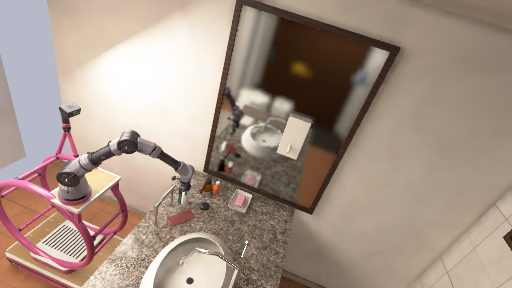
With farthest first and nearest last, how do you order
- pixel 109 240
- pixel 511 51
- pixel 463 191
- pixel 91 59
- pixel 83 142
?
pixel 83 142 → pixel 109 240 → pixel 91 59 → pixel 463 191 → pixel 511 51

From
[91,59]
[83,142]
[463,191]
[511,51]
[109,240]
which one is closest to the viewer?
[511,51]

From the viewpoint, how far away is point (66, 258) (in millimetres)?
2076

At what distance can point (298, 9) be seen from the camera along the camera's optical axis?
5.208ft

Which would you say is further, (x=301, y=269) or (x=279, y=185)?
(x=301, y=269)

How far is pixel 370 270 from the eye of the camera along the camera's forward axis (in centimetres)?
240.0

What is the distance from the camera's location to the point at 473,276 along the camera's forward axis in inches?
69.74

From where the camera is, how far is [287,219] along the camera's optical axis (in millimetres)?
2189

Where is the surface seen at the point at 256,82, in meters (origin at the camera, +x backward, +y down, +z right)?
(-1.850, -0.428, 0.003)

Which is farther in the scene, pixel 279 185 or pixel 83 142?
pixel 83 142

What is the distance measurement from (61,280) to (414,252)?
9.132 ft

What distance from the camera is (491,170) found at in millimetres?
1719

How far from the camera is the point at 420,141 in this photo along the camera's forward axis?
1754mm

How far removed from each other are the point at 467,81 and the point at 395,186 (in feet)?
2.680

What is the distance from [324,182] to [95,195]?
161.9cm

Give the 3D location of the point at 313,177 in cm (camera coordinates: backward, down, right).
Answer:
(-208.5, 26.3, 45.1)

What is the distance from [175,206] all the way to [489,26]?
2213mm

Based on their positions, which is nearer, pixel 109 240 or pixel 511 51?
pixel 511 51

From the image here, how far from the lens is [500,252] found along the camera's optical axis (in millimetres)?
1648

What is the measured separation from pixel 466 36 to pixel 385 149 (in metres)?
0.778

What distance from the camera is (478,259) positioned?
1.782 meters

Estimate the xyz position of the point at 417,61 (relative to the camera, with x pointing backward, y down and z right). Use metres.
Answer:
(-1.548, -0.481, 0.941)

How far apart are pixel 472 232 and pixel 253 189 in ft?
5.386
